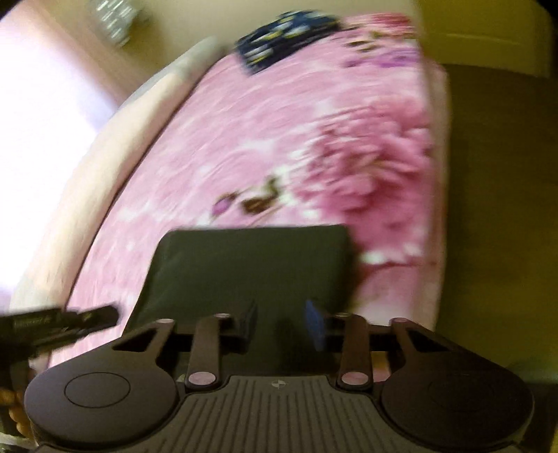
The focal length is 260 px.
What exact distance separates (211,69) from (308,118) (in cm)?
53.7

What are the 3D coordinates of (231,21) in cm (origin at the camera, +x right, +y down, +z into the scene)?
(-16.4, -85.2, 71.9)

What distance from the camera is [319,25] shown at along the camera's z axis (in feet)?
1.57

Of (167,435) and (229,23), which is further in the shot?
(229,23)

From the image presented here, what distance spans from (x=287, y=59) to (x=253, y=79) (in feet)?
0.30

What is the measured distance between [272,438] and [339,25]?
757 millimetres

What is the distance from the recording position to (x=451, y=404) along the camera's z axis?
3.9 centimetres

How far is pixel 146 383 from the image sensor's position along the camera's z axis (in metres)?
0.05

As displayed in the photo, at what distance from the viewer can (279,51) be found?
49.5 centimetres

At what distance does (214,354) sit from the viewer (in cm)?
6.7

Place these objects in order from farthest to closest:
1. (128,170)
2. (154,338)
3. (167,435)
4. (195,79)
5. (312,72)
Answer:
(195,79) > (128,170) > (312,72) > (154,338) > (167,435)

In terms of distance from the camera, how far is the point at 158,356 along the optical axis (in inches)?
2.49

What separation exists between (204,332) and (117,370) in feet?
0.11

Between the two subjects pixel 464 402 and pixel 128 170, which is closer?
pixel 464 402

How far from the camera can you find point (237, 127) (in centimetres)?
38.9

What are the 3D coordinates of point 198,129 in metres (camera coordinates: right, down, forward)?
(-0.144, -0.213, 0.449)

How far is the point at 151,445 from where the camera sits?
3.3cm

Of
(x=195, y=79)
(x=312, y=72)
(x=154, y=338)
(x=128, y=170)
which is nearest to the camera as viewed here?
(x=154, y=338)

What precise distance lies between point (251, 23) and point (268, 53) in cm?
44.9

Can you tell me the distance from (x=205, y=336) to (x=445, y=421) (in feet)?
0.23

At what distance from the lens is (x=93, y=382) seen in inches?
1.76

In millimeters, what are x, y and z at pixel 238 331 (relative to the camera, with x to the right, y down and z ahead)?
(-13, 33, 89)

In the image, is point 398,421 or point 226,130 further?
point 226,130
